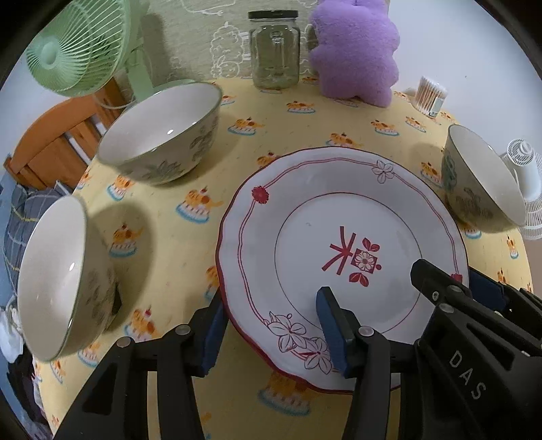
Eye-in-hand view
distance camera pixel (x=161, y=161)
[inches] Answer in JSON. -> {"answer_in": 5.0}
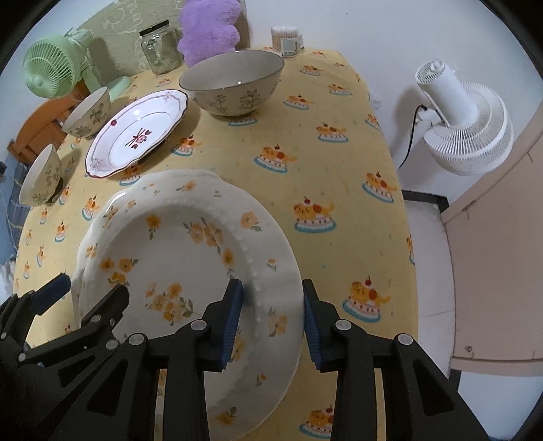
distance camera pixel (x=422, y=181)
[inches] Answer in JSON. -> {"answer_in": 32.1}
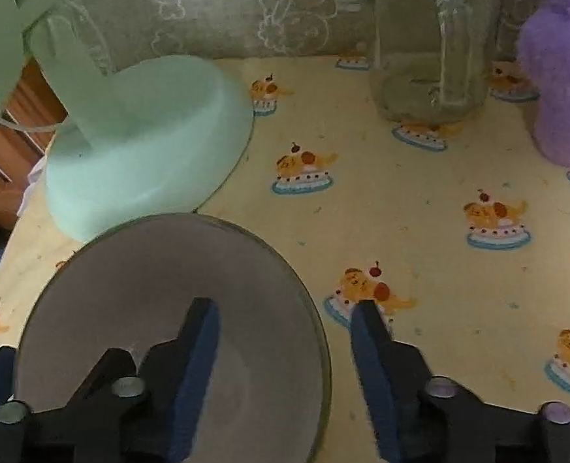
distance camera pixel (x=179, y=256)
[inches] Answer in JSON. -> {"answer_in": 6.0}
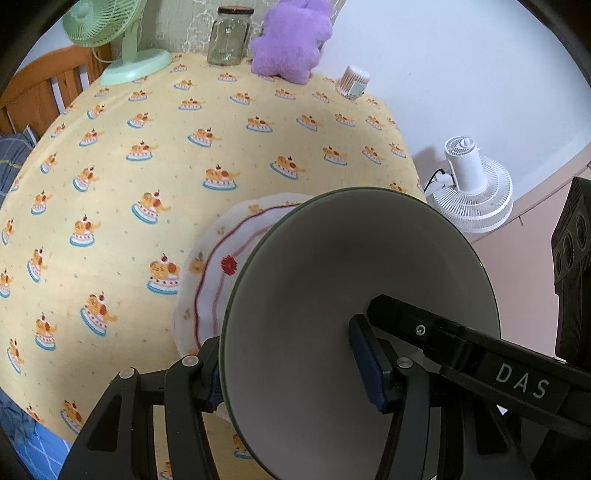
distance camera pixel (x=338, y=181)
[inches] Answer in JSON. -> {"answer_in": 11.0}
